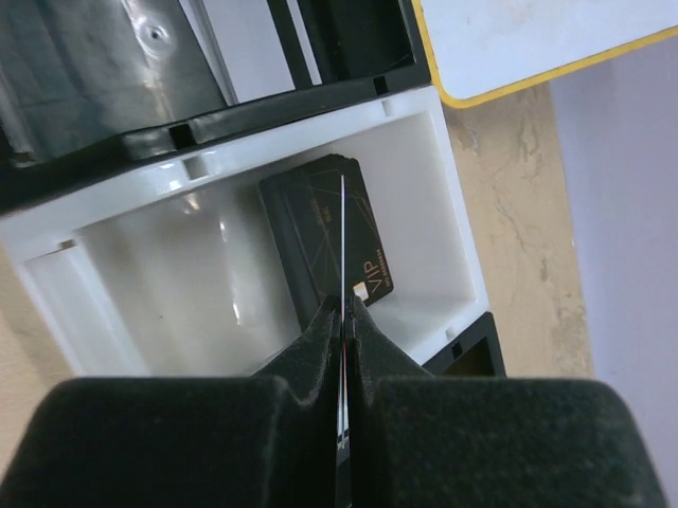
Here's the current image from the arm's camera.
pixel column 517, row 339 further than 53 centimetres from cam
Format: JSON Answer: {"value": false}
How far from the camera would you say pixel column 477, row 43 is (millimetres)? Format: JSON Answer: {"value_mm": 270}
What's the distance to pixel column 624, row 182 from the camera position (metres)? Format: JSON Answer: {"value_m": 0.416}
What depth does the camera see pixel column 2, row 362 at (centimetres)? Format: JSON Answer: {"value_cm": 16.4}
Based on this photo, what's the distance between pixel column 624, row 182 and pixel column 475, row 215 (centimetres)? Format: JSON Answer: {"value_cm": 19.4}
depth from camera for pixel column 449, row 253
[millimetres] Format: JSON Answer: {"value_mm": 217}
